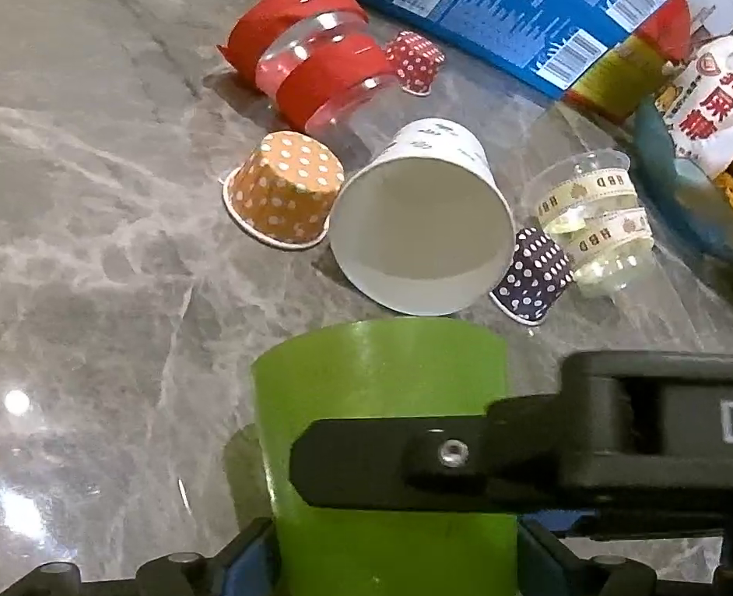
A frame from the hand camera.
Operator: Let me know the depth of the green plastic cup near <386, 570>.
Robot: 11.3 centimeters
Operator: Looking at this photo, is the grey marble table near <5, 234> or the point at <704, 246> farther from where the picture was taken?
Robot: The point at <704, 246>
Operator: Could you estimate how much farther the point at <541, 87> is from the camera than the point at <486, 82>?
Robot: 7.6 centimeters
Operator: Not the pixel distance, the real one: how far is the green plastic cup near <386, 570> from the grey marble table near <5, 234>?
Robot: 16.2 centimeters
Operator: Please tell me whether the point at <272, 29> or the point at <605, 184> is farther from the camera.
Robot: The point at <605, 184>
